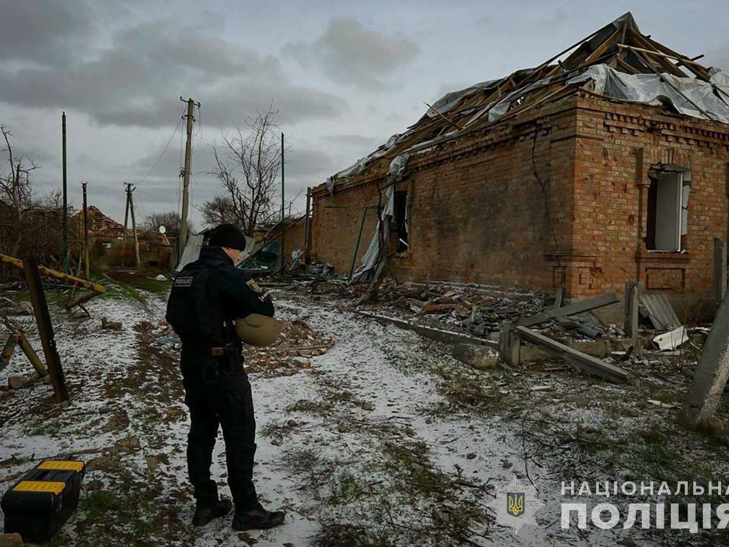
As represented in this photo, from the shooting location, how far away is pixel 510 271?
358 inches

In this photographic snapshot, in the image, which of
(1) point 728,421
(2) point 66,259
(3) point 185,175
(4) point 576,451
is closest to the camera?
(4) point 576,451

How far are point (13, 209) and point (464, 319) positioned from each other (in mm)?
16896

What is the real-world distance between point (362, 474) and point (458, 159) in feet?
27.2

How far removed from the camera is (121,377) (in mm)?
5393

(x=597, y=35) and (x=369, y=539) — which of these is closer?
(x=369, y=539)

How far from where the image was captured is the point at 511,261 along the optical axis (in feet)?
29.8

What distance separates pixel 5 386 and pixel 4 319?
2.62 ft

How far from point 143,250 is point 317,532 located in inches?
1238

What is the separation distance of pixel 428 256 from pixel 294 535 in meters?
9.25

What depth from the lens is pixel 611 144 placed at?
8065 mm

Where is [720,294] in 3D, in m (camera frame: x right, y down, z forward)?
(4.99, 0.30, 6.64)

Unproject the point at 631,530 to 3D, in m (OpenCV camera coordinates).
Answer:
(1.60, 1.54, 2.84)

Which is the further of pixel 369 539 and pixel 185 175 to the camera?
pixel 185 175

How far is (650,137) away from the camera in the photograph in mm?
8370

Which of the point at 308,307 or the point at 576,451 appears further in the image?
the point at 308,307

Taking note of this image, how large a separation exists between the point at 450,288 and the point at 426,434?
21.1ft

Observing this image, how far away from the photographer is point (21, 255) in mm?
16758

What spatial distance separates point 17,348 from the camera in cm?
651

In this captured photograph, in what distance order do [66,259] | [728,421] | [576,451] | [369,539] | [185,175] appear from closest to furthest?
[369,539] < [576,451] < [728,421] < [66,259] < [185,175]

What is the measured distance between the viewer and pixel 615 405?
487 centimetres

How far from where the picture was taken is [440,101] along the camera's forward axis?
14.1 m

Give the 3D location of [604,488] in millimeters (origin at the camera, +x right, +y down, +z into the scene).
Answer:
(1653, 1476, 3265)
